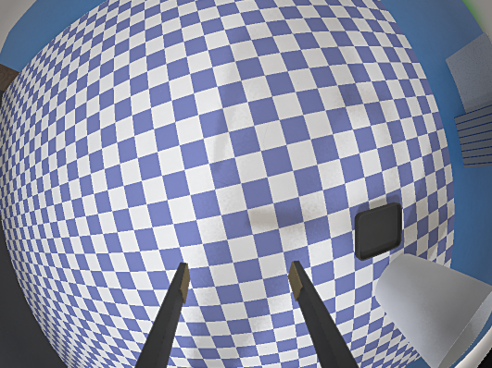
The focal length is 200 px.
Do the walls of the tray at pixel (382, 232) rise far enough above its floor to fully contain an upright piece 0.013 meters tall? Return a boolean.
False
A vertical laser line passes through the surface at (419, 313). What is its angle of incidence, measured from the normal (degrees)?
88
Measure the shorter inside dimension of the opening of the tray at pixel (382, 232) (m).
0.058
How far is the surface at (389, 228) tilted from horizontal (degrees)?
0
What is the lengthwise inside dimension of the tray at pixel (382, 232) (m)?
0.070
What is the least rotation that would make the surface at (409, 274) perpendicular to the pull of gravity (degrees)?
86
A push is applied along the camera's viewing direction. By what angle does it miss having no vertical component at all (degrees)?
88
